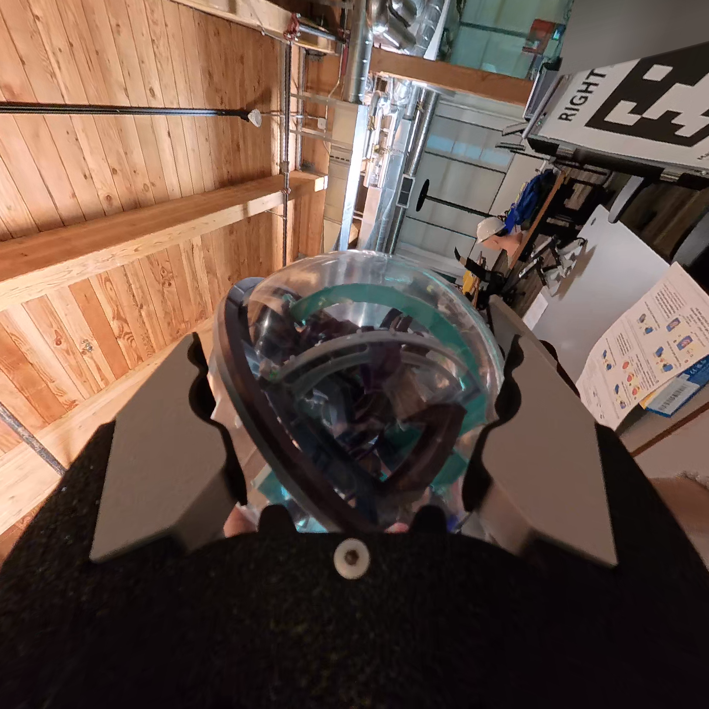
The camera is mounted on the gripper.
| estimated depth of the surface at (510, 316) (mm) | 138 |
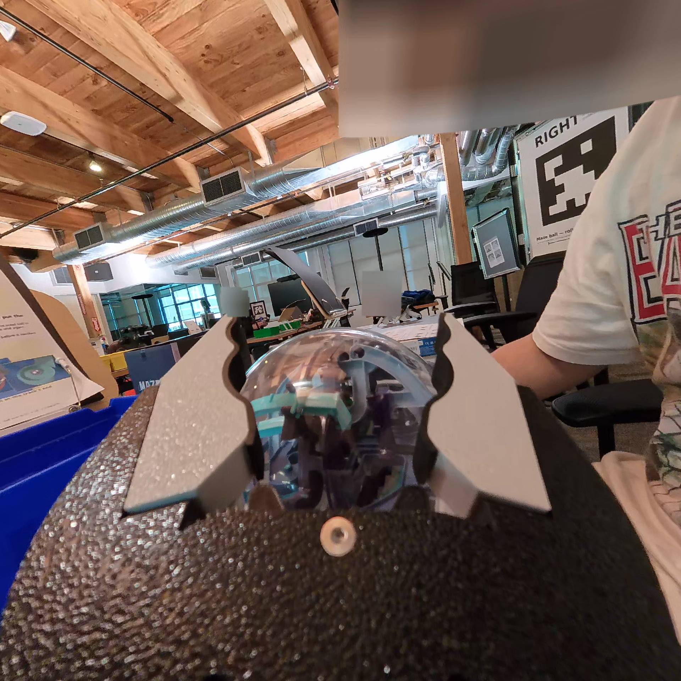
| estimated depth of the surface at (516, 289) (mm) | 3316 |
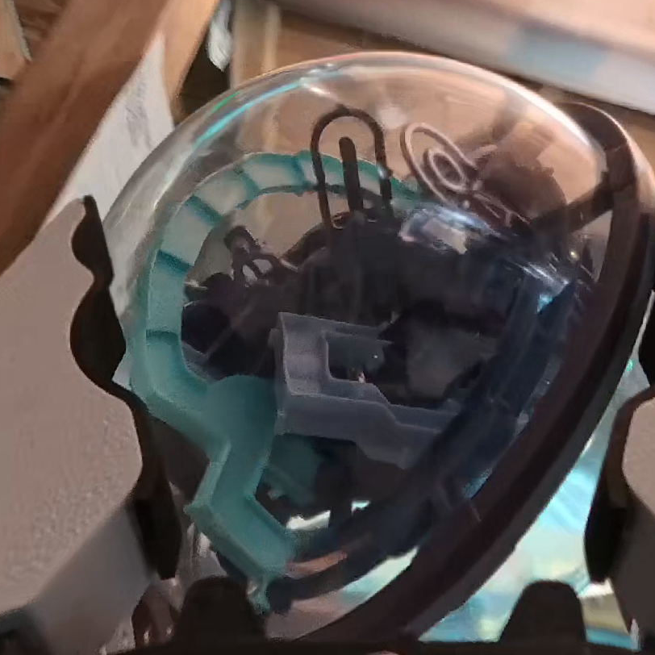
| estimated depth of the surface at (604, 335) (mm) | 112 |
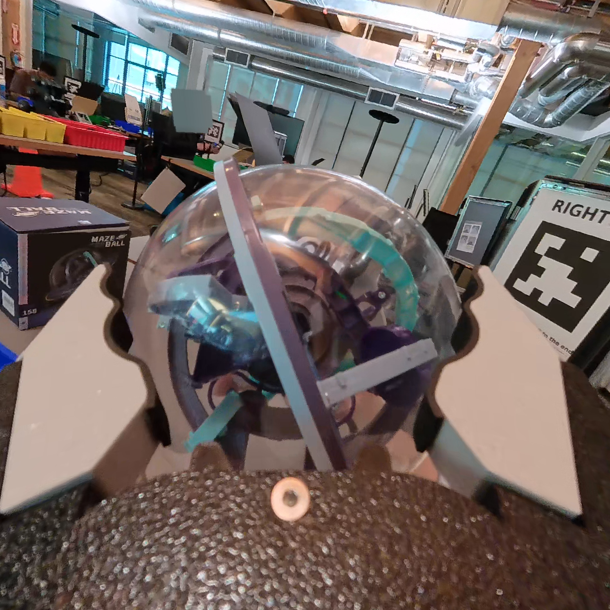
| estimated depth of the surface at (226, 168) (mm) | 117 |
